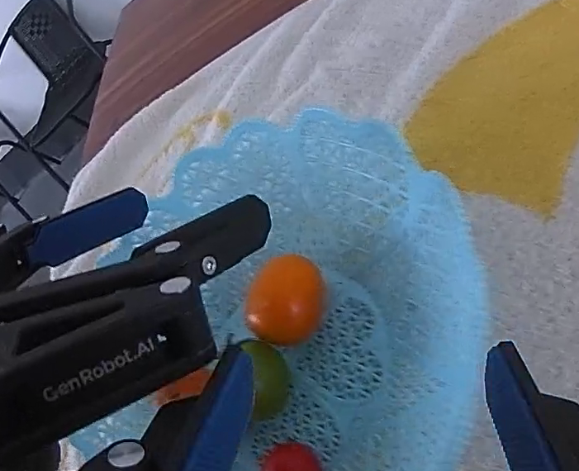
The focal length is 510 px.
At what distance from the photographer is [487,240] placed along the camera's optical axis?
20.6 cm

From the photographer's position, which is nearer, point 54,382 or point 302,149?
point 54,382

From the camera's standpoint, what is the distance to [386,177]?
20.3 centimetres

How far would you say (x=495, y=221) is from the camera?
20.7 centimetres

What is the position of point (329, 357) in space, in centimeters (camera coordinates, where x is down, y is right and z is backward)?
(5.4, 1.7, -22.1)

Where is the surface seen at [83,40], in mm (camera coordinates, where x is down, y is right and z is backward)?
(-787, -882, -1887)

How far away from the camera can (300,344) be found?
233mm

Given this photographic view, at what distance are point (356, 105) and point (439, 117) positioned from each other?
0.185 ft

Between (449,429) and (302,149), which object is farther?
(302,149)

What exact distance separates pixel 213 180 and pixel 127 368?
0.566 ft

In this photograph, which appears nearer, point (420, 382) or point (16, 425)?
point (16, 425)

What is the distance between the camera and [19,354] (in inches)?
3.58

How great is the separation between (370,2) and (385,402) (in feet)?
0.890

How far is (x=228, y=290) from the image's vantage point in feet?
0.893

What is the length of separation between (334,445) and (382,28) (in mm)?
253

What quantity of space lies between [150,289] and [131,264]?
0.019 metres

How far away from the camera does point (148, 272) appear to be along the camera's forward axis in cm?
12.4

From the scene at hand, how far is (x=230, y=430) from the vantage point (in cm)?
10.3

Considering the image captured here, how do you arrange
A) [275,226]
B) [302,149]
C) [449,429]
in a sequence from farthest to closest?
[275,226], [302,149], [449,429]

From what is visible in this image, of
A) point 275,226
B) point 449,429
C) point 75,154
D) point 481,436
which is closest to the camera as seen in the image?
point 449,429

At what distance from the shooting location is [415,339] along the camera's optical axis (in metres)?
0.193

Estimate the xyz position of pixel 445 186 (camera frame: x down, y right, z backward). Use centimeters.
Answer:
(-1.6, 5.1, -16.1)
